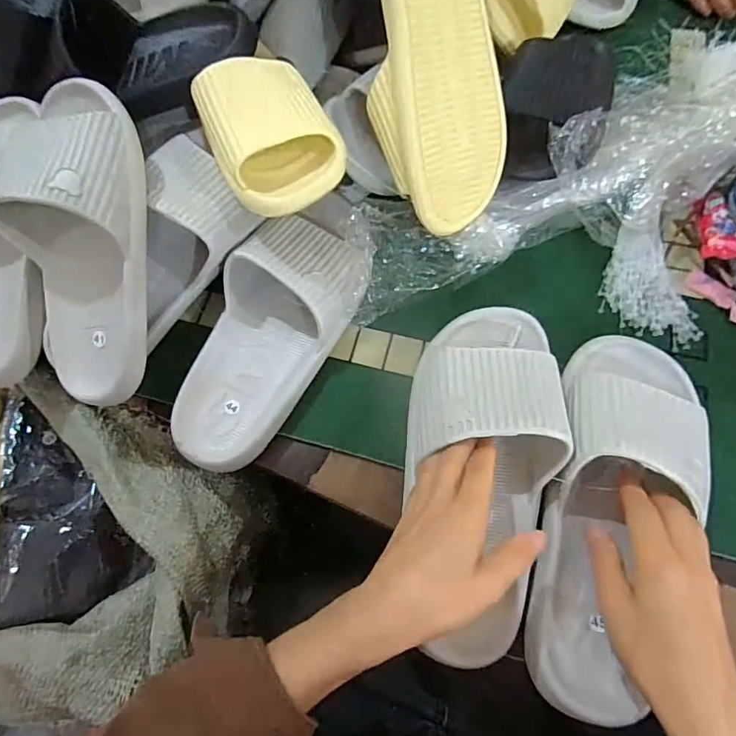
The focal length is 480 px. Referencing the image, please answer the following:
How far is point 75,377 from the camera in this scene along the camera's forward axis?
1.204ft

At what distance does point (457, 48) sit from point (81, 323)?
0.377 meters

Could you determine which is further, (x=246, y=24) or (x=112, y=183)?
(x=246, y=24)

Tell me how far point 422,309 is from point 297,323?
0.122 m

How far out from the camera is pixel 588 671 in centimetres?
32.9

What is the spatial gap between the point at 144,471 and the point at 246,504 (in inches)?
3.81

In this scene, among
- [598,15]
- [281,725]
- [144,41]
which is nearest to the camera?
[281,725]

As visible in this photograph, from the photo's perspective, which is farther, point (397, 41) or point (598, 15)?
point (598, 15)

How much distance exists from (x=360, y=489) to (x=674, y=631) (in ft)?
0.727

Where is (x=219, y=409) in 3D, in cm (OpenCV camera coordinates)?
(-12.9, 3.8, 39.6)

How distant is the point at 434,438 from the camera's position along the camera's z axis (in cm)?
36.1

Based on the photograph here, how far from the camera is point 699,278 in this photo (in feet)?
1.629

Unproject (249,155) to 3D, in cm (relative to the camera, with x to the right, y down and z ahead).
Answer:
(-9.5, -16.3, 37.7)

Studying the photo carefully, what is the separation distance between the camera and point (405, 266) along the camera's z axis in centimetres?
45.3

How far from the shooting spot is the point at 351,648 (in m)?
0.257

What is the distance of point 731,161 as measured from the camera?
1.692 feet

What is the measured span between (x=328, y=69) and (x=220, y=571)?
49.9 centimetres

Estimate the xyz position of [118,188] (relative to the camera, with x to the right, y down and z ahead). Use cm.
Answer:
(-18.9, -13.3, 35.1)

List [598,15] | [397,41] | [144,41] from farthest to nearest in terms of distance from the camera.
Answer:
[598,15]
[144,41]
[397,41]

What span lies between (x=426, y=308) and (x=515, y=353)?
109 millimetres

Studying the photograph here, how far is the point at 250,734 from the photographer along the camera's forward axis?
23.4cm

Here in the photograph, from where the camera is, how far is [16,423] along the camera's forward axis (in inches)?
17.91

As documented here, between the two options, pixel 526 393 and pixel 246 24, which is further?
pixel 246 24
